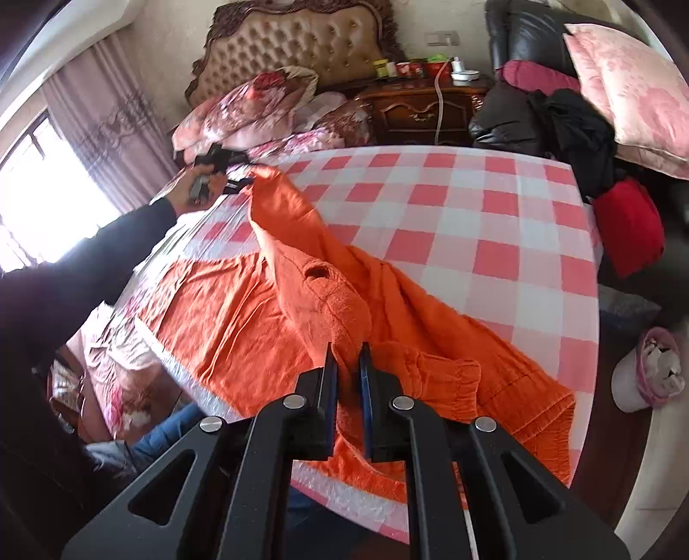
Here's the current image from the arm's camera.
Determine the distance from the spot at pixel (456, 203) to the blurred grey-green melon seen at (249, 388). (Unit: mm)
This photo doesn't show any blurred grey-green melon.

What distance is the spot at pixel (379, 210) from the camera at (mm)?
Measured from the camera, the spot at pixel (379, 210) is 393 mm away.

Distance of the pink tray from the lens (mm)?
I'd need a view that shows the pink tray, and this one doesn't.

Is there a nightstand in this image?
Yes.

